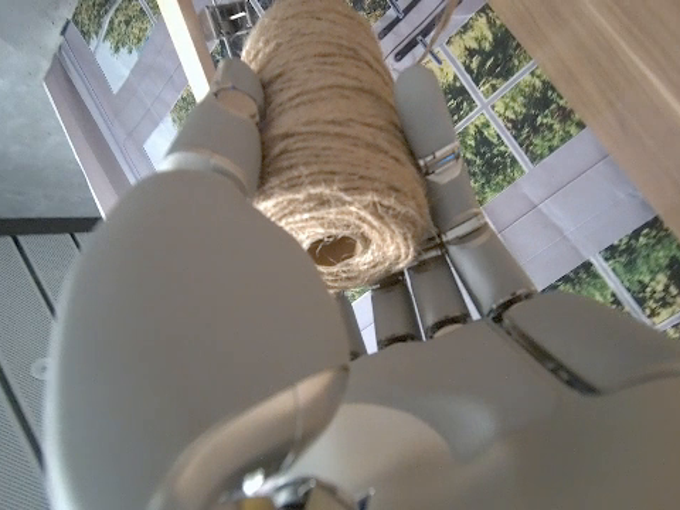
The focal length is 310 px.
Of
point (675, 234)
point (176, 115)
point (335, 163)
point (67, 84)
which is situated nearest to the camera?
point (335, 163)

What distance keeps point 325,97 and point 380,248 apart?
0.047 meters

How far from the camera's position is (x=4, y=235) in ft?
4.072

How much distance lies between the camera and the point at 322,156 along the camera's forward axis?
0.091 meters

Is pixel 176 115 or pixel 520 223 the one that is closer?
pixel 520 223

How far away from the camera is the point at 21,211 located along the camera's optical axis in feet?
4.252

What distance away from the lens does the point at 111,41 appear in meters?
0.784

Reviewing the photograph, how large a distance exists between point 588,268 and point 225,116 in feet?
1.862

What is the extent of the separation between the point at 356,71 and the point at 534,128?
493 mm

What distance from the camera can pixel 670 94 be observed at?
11.62 inches

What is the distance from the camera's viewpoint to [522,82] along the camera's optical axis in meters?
0.485

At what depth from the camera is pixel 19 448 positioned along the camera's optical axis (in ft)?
3.072

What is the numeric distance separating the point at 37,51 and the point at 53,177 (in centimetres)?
51.2

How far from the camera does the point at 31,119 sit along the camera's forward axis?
1.047 m

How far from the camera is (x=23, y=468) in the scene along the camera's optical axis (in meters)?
0.920

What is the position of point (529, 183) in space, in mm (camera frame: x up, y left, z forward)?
(102, -294, 494)

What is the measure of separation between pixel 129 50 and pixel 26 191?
901 millimetres

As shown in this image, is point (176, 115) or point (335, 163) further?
point (176, 115)

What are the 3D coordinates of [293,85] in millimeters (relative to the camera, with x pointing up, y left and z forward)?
(49, 15, 101)

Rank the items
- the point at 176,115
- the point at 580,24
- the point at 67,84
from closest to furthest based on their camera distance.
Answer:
the point at 580,24
the point at 176,115
the point at 67,84

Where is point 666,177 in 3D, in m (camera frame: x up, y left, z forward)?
(0.083, -0.385, 0.374)

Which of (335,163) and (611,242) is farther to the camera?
(611,242)

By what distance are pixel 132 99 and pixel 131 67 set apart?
69 mm
